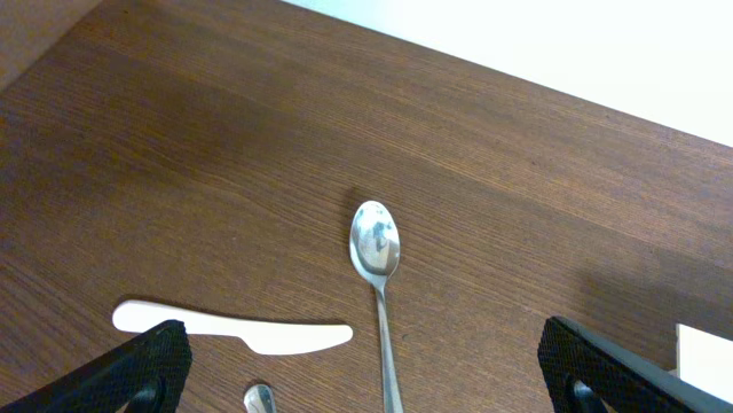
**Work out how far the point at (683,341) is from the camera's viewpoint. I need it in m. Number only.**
0.241

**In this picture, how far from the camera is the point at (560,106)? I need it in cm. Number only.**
39.7

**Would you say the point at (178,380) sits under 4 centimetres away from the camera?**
no

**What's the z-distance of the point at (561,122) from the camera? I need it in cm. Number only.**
38.8

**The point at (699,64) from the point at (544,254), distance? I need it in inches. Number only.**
8.9

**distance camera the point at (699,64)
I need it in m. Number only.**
0.334

